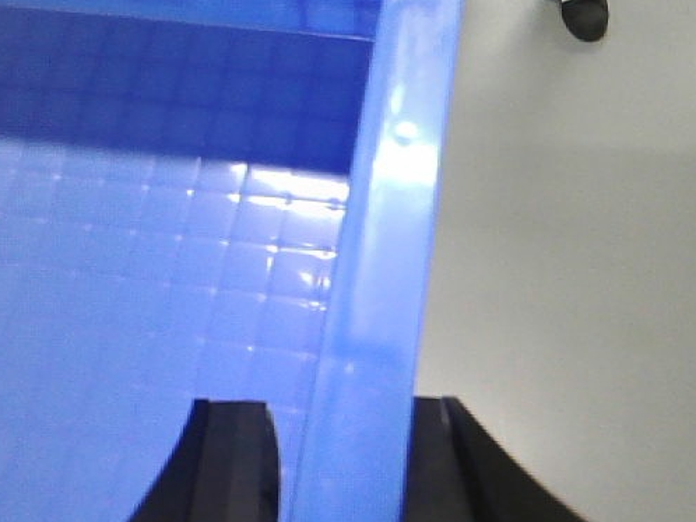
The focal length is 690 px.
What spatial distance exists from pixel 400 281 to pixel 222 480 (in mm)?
67

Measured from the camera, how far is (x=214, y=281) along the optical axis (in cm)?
28.1

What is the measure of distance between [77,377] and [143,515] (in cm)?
19.9

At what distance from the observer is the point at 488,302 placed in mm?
1288

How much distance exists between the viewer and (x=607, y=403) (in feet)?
3.80

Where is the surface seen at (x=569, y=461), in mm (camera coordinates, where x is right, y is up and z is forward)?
(372, -337, 1179)

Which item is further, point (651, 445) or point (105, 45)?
point (651, 445)

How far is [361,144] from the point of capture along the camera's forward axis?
17.1 centimetres

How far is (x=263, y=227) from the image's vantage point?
0.951 feet

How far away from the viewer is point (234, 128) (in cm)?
30.5

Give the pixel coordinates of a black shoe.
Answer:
[584,2]

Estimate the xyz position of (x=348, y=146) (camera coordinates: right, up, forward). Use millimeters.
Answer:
(0, 51, 302)

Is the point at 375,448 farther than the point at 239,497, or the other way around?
the point at 375,448

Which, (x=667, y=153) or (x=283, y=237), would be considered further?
(x=667, y=153)

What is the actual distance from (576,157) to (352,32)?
975 millimetres

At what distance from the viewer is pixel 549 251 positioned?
4.046ft

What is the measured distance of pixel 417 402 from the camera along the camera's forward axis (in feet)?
0.38

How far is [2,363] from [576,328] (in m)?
1.12
